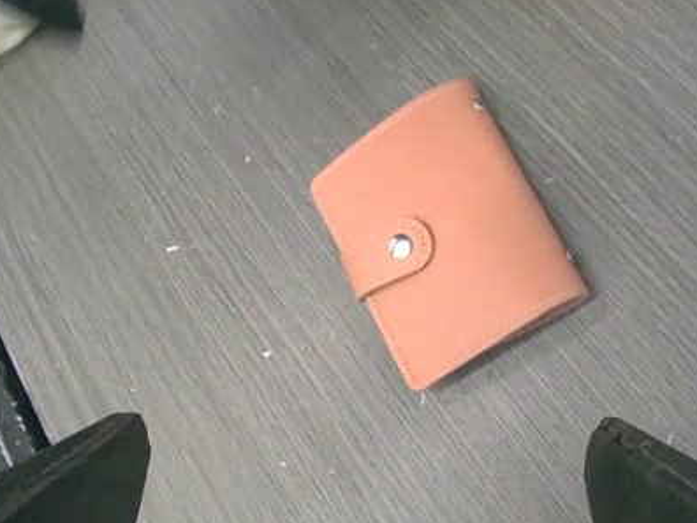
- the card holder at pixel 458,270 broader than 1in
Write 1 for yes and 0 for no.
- 1
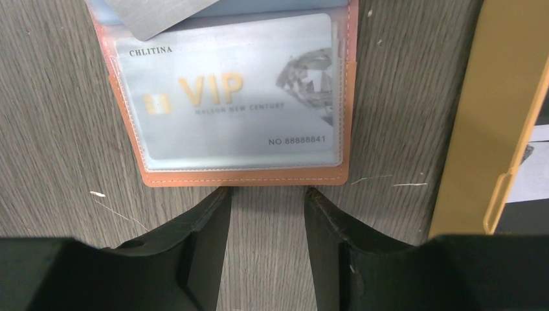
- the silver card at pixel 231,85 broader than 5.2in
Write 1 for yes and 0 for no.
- 0
